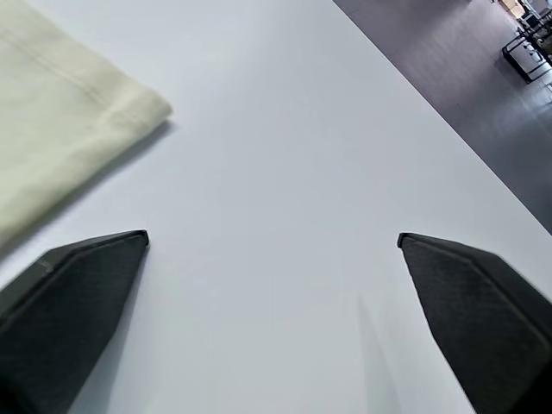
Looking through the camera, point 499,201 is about 24 cm away.
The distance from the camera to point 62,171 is 10 cm.
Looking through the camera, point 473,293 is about 6 cm away.
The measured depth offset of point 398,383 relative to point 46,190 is 3 cm.
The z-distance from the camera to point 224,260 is 11 cm.
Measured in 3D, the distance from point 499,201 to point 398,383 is 21 cm.
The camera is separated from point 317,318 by 12 cm.
